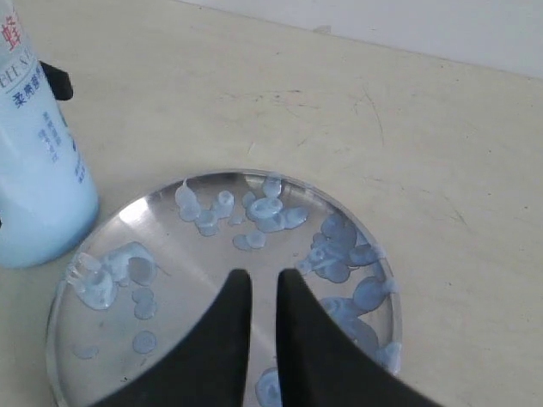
**Question:** Work out how far the point at (63, 40) is from the camera's viewpoint. Report lengths in centimetres.
**Answer:** Roughly 48.2 cm.

**Question:** Has the point at (417, 226) got more than 20 cm of space between it and the camera? (yes/no)
**Answer:** Yes

**Question:** Who's closer to the camera, the point at (508, 150) or the point at (71, 371)?
**Answer:** Closer: the point at (71, 371)

**Question:** Identify the one closer to the camera: the point at (482, 85) or the point at (497, 256).
**Answer:** The closer one is the point at (497, 256).

**Question:** What's the length of the vector from the point at (482, 85) to the point at (63, 40), in centimetres?
**Answer:** I'd say 45.6 cm.

